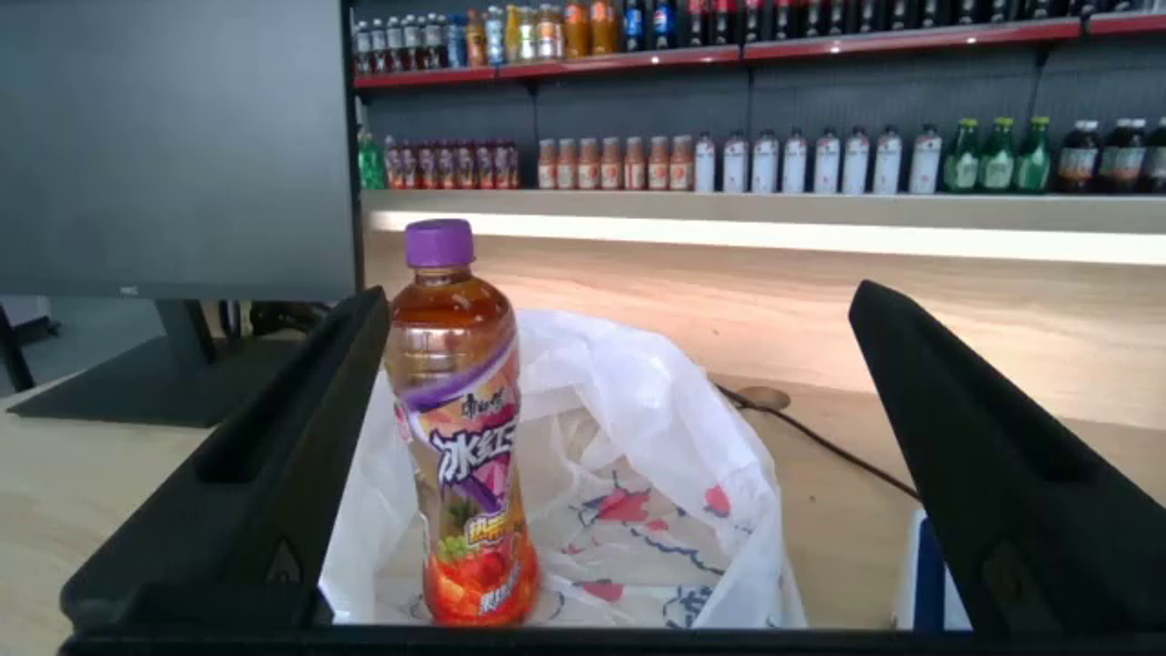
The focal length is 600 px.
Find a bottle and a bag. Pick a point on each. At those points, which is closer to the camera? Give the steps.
Bottle: at (450, 348), depth ~ 26.7 cm
Bag: at (645, 465), depth ~ 43.4 cm
Comparison: 26.7 < 43.4
Answer: bottle
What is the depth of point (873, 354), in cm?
11.6
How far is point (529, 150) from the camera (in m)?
2.191
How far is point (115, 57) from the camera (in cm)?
56.2
